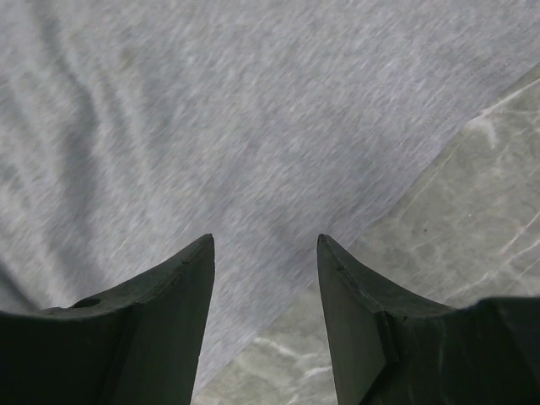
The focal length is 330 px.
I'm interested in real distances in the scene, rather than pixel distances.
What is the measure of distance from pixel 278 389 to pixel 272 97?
0.681ft

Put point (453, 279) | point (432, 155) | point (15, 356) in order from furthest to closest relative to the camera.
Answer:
point (453, 279), point (432, 155), point (15, 356)

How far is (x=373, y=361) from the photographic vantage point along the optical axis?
0.06 m

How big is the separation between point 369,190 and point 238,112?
8.6cm

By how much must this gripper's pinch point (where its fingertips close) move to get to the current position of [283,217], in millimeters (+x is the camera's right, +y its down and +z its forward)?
(10, -9, 47)

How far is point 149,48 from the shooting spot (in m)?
0.16

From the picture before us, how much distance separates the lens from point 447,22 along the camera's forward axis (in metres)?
0.16

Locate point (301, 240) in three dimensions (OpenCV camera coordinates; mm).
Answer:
(15, 24, 202)

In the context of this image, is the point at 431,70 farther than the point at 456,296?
No

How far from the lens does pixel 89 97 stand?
16.7cm

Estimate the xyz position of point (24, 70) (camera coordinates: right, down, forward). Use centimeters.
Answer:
(-12.4, -6.4, 16.2)

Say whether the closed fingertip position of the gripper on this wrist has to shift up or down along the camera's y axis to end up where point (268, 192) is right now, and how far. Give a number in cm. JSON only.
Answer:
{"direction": "up", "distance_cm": 2.3}

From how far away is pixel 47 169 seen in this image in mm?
177

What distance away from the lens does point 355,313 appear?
7.5 cm

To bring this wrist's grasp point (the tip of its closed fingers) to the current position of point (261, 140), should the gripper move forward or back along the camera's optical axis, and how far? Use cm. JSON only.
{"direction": "forward", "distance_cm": 3.0}

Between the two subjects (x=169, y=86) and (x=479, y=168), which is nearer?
(x=169, y=86)

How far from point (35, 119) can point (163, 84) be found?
6.9 cm

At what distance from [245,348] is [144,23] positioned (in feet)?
0.67

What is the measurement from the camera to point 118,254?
0.658 feet

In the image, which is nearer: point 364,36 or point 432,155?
point 364,36

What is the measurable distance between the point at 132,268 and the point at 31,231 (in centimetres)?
6.1

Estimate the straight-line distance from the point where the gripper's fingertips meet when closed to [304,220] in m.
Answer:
0.05

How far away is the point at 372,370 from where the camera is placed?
0.208ft

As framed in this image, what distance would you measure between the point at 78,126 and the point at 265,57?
0.339ft

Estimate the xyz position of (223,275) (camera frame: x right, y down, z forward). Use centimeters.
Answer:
(-3.4, 4.7, 20.9)

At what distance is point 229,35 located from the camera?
0.16 metres

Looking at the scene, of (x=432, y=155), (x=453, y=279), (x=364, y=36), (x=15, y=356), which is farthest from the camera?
(x=453, y=279)
